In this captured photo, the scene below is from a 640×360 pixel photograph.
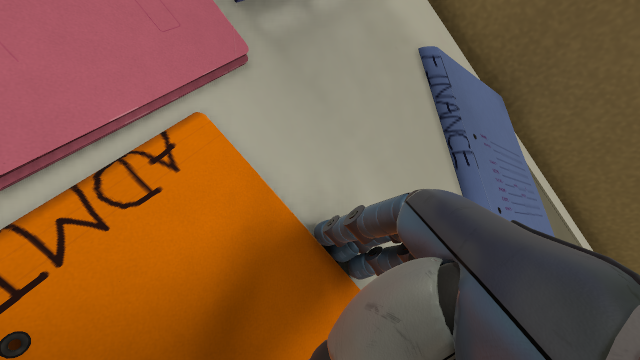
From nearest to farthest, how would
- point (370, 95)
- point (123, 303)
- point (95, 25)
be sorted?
1. point (123, 303)
2. point (95, 25)
3. point (370, 95)

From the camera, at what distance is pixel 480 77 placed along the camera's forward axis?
1.723 ft

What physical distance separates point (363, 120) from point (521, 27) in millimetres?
364

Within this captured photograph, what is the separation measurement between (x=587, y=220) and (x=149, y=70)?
700mm

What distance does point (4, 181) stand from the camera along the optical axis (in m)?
0.110

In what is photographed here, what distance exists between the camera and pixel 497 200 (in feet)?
1.129

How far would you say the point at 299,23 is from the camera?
25.3 cm

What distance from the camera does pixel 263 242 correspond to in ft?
0.524

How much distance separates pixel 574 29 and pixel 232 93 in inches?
19.25

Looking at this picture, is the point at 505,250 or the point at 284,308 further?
the point at 284,308

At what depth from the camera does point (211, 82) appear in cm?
18.1

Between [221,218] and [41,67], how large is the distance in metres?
0.089

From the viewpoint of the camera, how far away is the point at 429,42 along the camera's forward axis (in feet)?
1.373

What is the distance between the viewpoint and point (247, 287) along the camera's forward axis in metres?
0.147

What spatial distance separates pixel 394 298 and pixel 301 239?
4.05 inches

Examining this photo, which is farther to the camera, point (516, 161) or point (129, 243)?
point (516, 161)

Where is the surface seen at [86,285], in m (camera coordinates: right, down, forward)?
(-0.079, 0.036, 0.111)

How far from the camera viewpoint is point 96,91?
13.5 cm

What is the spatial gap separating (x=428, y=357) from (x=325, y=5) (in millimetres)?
289

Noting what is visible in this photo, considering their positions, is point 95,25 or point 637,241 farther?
point 637,241

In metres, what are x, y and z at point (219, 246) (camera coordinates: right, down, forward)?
(-0.045, 0.029, 0.145)

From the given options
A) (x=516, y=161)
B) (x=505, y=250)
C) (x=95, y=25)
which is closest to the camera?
(x=505, y=250)

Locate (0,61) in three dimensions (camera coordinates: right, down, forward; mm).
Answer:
(-114, -42, 117)
